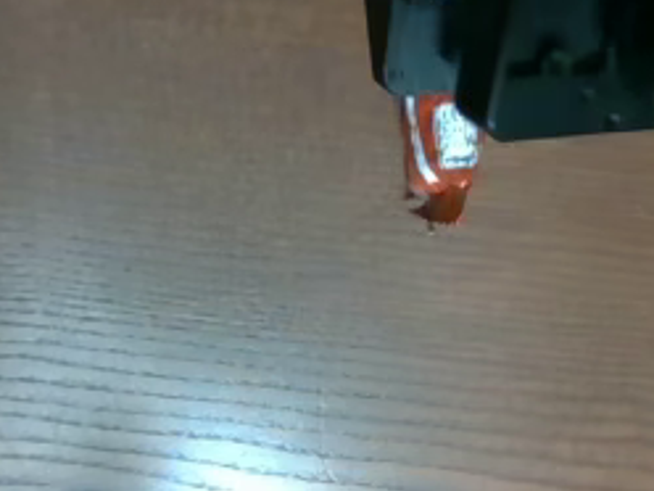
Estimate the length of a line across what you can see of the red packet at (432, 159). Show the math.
True size ≈ 2.2 cm
Endpoints: (407, 159), (478, 159)
Apparent size = 478 − 407 = 71 px
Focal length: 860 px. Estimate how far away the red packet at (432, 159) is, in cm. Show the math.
Depth = focal length × true size ÷ apparent size = 860 × 2.2 ÷ 71 = 26.6 cm
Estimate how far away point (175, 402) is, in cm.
30.6
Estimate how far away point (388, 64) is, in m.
0.18
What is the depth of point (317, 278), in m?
0.30
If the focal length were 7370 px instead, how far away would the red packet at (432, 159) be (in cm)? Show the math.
Depth = focal length × true size ÷ apparent size = 7370 × 2.2 ÷ 71 = 228.4 cm
